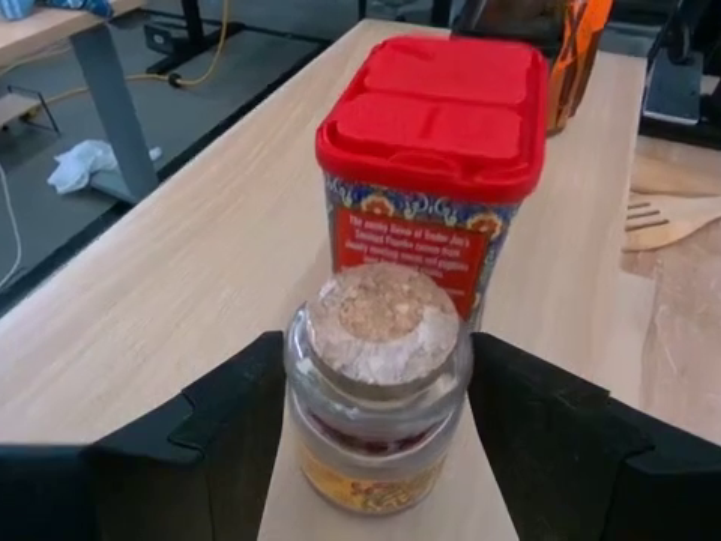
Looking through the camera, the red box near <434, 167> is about 9.3 cm away.
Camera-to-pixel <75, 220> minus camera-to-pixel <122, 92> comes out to 32.1 cm.
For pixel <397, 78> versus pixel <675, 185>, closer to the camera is pixel <397, 78>.
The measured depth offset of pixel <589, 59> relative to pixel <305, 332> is 15.9 cm.
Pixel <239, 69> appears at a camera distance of 247.1 cm.
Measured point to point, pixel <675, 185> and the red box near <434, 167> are 47.8 cm apart.
